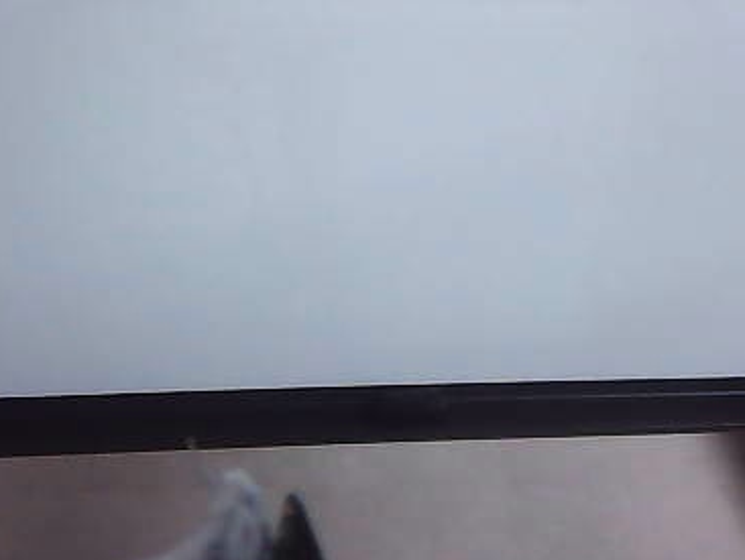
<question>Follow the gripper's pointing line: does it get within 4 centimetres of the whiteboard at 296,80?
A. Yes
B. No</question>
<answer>B.</answer>
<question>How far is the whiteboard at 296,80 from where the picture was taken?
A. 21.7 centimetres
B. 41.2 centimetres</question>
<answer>B.</answer>
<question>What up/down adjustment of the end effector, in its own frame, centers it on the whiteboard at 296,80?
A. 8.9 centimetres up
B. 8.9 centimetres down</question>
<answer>B.</answer>
